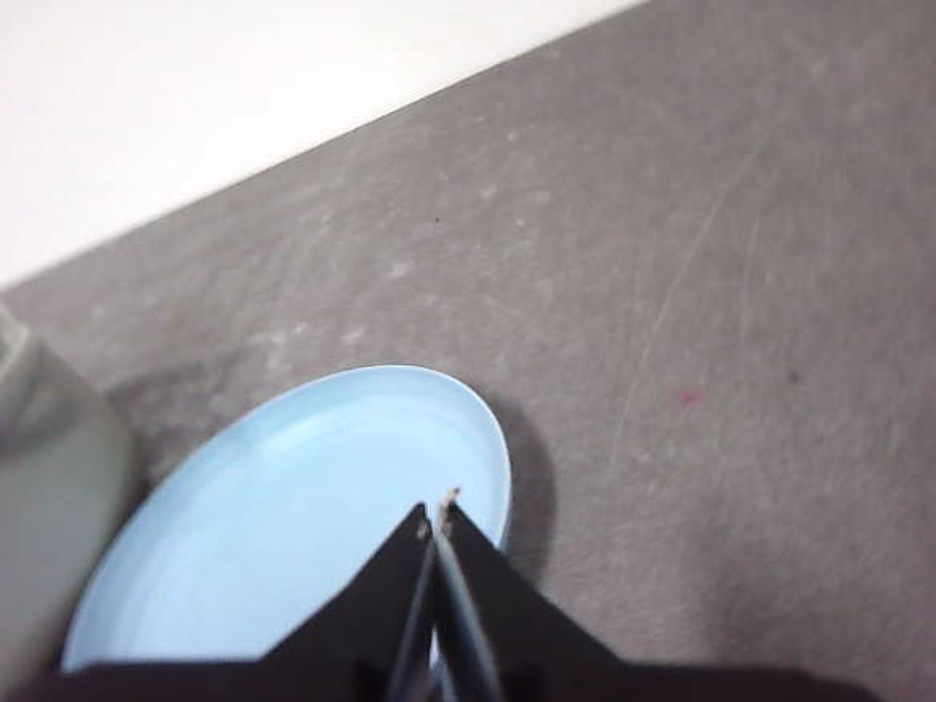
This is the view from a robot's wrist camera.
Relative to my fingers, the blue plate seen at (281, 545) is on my left.
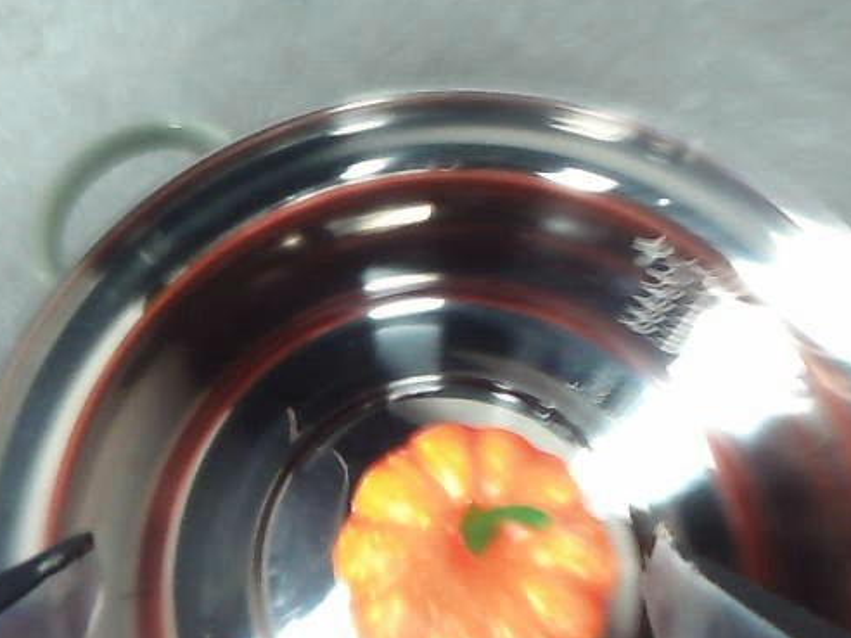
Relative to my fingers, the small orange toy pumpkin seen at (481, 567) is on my right.
